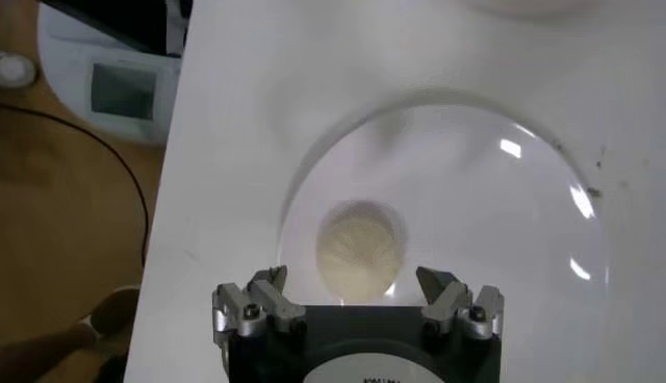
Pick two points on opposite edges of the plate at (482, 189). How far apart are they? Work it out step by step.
Physical size ~ 31.3 cm
Opposite edges: (306, 172), (606, 286)
Size in pixels = sqrt((606 - 306)**2 + (286 - 172)**2) = 321 px
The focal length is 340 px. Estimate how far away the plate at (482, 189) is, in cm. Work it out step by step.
Depth = focal length * physical size / size in pixels = 340 * 31.3 / 321 = 33.2 cm
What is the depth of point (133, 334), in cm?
35.0
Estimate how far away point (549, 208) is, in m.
0.338
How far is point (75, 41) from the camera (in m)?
0.890
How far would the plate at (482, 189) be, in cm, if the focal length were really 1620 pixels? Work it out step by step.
Depth = focal length * physical size / size in pixels = 1620 * 31.3 / 321 = 158.0 cm
